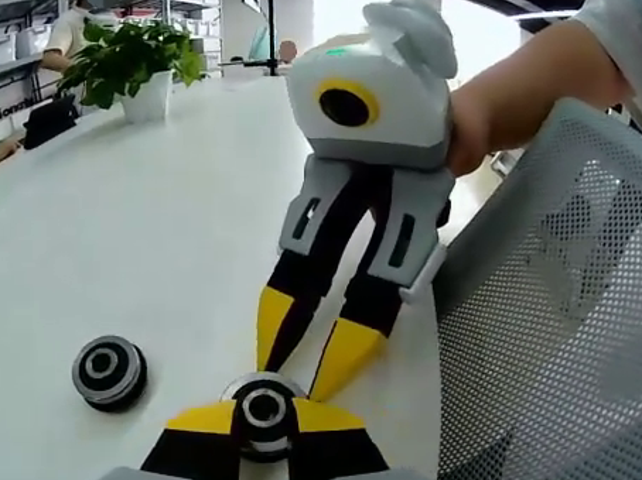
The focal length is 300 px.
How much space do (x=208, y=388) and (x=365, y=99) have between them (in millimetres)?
154

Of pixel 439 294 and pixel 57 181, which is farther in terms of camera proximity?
pixel 57 181

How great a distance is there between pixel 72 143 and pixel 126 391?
0.74 metres

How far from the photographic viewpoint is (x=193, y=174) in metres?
0.35

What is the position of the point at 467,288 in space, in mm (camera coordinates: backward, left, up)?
(-214, -117, -35)

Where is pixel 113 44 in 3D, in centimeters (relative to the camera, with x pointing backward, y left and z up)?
(-48.6, 47.6, 50.5)

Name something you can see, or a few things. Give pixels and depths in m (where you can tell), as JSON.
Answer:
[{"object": "mesh chair", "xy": [564, 348]}, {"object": "wheel", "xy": [263, 411], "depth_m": 0.118}]

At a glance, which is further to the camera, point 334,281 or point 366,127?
point 334,281

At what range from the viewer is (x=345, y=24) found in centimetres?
416.7

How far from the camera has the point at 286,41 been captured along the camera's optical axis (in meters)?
4.10

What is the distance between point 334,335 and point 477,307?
0.13 metres

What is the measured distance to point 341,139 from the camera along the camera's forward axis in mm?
134

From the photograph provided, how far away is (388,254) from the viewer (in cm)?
13.3

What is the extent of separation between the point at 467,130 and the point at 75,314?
29.6 centimetres

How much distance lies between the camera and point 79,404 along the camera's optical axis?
0.346ft

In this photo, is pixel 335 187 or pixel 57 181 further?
pixel 57 181

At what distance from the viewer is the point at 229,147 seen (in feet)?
1.43

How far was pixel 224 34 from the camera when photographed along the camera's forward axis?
3.97 m
